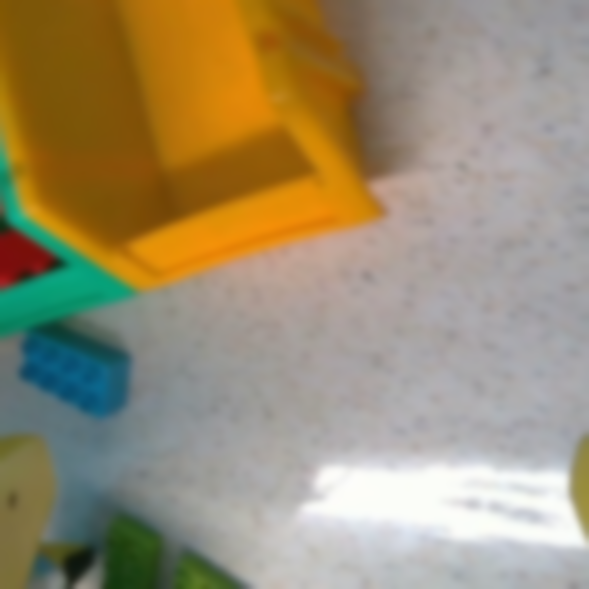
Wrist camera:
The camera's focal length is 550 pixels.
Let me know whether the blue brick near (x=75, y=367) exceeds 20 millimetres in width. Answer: Yes
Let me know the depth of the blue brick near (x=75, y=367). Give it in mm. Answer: Approximately 293 millimetres
